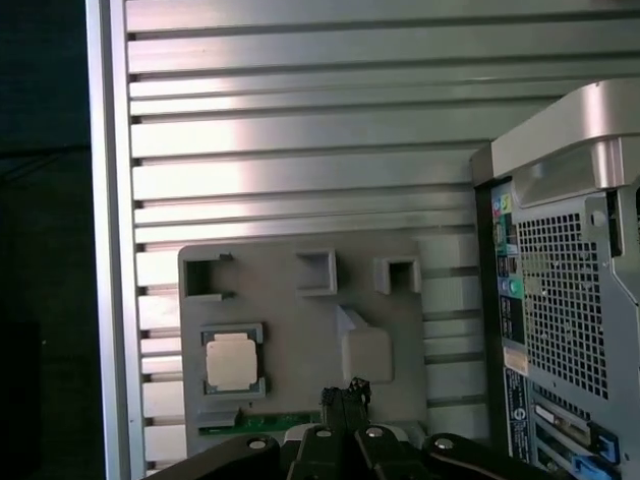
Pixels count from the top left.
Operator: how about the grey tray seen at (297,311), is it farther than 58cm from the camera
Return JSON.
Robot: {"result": false}
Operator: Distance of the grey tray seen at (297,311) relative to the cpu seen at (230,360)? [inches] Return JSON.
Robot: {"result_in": 2.8}
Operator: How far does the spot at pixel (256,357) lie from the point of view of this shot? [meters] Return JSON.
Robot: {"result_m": 0.345}
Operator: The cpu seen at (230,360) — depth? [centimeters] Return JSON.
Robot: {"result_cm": 34.4}
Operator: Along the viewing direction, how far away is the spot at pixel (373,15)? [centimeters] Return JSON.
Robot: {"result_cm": 38.2}
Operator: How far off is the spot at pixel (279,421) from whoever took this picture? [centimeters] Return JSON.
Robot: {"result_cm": 34.8}
